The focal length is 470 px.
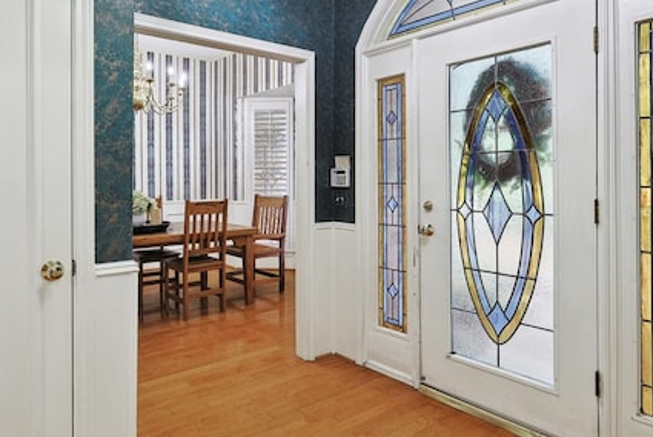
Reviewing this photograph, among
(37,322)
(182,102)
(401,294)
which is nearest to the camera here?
(37,322)

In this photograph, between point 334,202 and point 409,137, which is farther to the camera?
point 334,202

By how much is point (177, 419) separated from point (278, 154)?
4458 millimetres

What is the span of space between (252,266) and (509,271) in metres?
2.89

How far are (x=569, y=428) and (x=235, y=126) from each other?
538 cm

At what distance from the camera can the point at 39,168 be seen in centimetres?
152

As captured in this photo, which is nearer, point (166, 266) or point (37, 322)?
point (37, 322)

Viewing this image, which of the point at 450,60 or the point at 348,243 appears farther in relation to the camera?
the point at 348,243

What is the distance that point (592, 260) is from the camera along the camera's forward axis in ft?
7.46

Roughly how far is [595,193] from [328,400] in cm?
176

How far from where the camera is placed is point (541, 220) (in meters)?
2.44

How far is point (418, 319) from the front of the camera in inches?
118

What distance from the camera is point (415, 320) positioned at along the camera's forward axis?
300 cm

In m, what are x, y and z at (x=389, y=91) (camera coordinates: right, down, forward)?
(0.40, -0.84, 3.08)

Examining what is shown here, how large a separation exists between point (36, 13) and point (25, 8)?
36mm

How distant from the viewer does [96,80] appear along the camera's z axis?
1.65 m

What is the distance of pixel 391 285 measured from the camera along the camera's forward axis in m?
3.20

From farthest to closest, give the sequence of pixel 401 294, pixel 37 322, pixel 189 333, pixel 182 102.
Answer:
pixel 182 102
pixel 189 333
pixel 401 294
pixel 37 322

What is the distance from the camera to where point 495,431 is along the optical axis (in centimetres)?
256

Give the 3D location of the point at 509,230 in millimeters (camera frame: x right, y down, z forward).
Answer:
(932, 50, 2551)

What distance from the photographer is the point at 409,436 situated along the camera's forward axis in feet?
8.13

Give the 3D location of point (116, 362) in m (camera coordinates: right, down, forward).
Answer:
(-0.81, 0.55, 1.78)

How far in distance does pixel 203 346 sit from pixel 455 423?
1.87 meters
